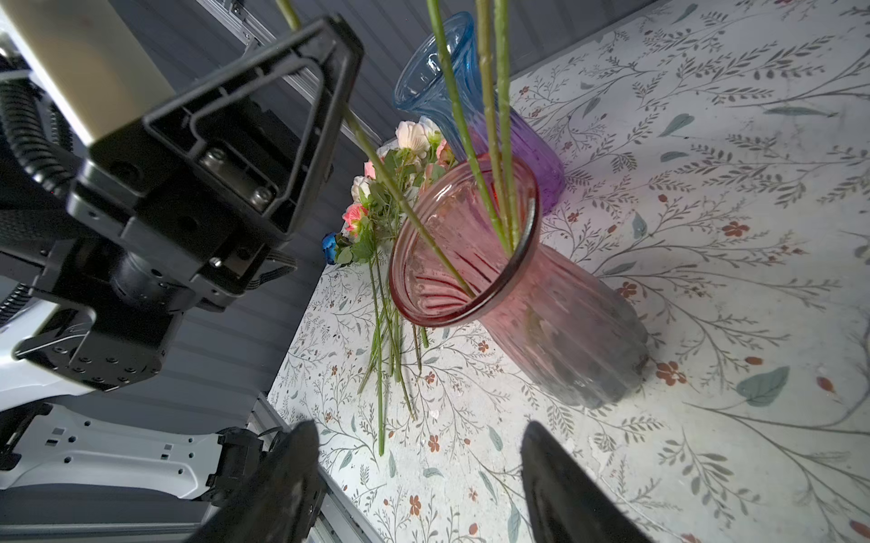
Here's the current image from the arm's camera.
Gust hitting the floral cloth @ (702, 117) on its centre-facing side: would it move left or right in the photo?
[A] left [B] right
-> B
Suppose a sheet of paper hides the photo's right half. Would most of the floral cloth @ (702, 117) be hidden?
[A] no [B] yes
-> B
